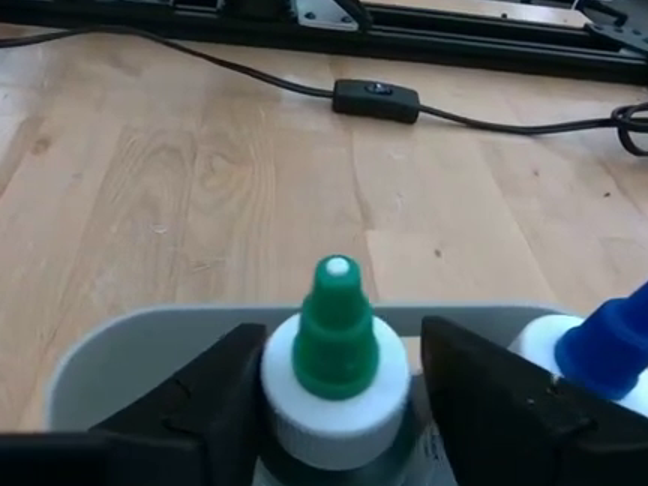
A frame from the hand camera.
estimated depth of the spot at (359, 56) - 16.0 inches
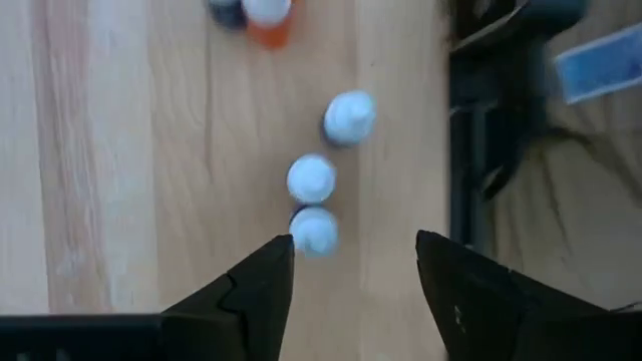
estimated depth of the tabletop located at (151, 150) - 5.7 inches
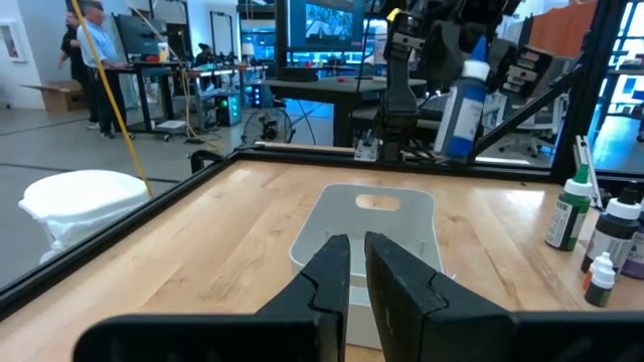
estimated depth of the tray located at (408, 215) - 16.2 inches
